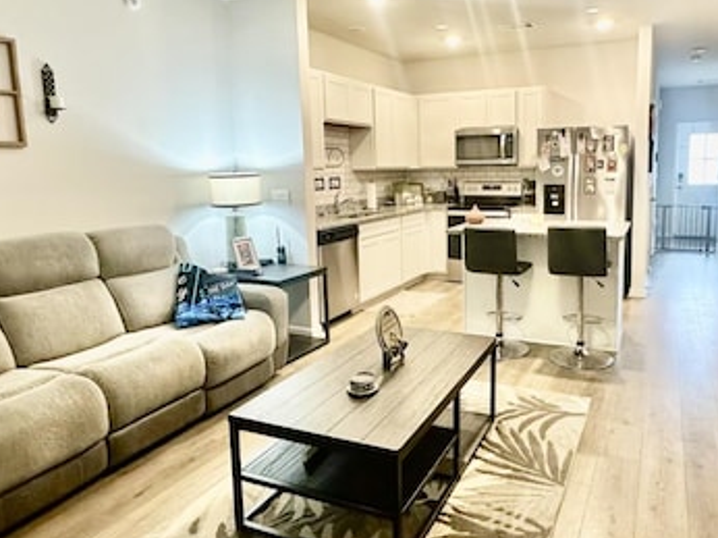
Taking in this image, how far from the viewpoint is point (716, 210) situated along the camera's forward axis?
8270 millimetres

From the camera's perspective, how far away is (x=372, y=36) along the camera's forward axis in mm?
5500

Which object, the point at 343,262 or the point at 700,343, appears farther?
the point at 343,262

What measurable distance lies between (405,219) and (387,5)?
7.45ft

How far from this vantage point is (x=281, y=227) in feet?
14.7

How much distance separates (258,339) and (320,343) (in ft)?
3.36

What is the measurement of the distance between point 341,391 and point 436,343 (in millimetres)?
689

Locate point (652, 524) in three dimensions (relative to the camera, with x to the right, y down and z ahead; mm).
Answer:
(1178, 1011, 2048)

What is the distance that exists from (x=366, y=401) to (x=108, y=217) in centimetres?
243

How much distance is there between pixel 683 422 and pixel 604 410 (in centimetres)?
41

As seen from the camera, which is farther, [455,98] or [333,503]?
[455,98]

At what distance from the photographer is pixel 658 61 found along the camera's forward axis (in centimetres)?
641

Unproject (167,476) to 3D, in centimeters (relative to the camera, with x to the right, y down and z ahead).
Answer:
(-86, 96, 272)

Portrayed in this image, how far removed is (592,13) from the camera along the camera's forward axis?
174 inches

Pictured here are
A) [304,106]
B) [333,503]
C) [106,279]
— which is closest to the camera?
[333,503]

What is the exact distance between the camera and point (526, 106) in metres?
5.68

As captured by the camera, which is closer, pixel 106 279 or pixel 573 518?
pixel 573 518

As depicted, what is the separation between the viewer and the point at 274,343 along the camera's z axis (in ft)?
11.6

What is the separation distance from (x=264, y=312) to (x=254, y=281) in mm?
411

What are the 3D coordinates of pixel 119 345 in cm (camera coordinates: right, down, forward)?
(-126, 40, 313)

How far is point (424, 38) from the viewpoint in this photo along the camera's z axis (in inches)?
218

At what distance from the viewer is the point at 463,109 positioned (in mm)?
6063

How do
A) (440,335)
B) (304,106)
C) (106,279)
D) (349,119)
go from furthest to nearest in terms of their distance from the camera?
1. (349,119)
2. (304,106)
3. (106,279)
4. (440,335)
